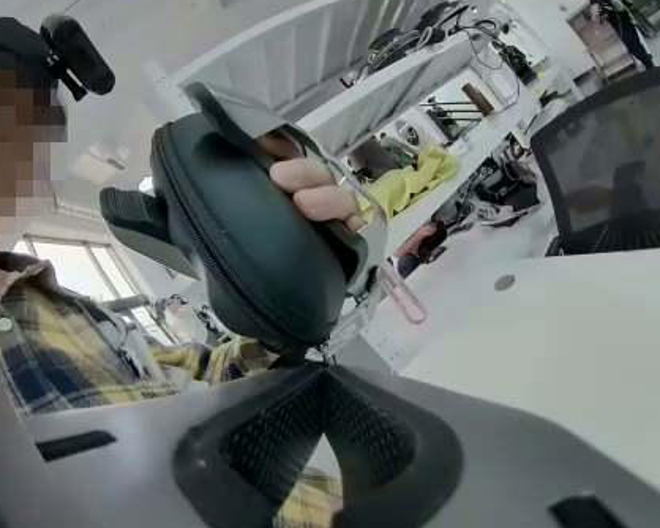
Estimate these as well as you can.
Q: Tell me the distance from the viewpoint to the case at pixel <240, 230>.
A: 8.1cm from the camera.
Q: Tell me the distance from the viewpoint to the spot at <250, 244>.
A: 8.1cm from the camera.
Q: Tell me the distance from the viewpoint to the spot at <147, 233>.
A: 9.1cm from the camera.
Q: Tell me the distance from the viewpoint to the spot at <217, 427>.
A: 5.6cm from the camera.
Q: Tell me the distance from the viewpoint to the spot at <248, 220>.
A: 8.3cm from the camera.
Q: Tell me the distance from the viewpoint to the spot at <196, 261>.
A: 8.5cm from the camera.
